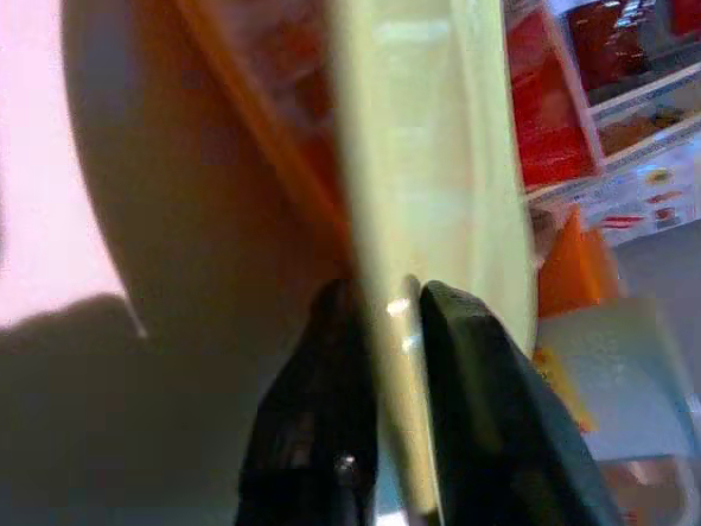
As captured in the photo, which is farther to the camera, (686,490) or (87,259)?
(686,490)

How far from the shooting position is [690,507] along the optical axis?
19.9 centimetres

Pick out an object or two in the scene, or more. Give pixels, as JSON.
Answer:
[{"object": "orange plate", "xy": [252, 122]}, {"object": "green plate", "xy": [435, 153]}]

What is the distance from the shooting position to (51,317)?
0.258ft

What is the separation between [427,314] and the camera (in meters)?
0.084

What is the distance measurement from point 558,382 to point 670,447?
1.86 inches

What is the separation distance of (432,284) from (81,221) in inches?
2.51

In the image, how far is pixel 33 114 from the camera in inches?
3.18

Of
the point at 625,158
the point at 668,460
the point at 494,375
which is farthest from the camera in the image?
the point at 625,158

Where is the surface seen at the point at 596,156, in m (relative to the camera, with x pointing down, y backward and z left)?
(-0.064, -0.288, -0.148)

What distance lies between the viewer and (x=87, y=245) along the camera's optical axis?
0.085 meters

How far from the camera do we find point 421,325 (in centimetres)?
8.4

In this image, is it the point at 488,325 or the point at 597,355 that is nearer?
the point at 488,325

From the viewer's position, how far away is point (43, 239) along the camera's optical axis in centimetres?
8.0

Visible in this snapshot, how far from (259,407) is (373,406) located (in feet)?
0.057

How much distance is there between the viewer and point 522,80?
0.916 feet

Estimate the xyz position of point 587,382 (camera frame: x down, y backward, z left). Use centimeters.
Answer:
(5.3, -21.3, -10.5)

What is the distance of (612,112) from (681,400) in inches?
10.23
